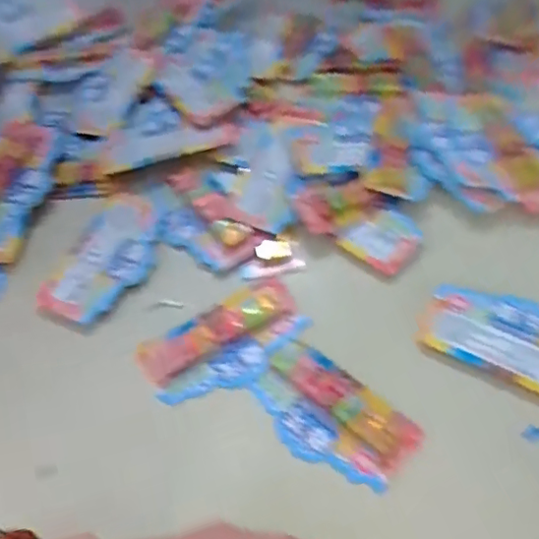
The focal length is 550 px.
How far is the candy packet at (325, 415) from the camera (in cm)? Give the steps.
Opposite edges: (264, 371), (395, 470)
Real span ≈ 13.2 cm
Span in the image = √((395 - 264)² + (470 - 371)²) = 164 px
Depth = focal length × real span / span in the image = 550 × 13.2 / 164 = 44.3 cm
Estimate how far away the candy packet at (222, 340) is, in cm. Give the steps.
Opposite edges: (160, 399), (307, 318)
Real span ≈ 14.9 cm
Span in the image = √((307 - 160)² + (399 - 318)²) = 168 px
Depth = focal length × real span / span in the image = 550 × 14.9 / 168 = 48.8 cm
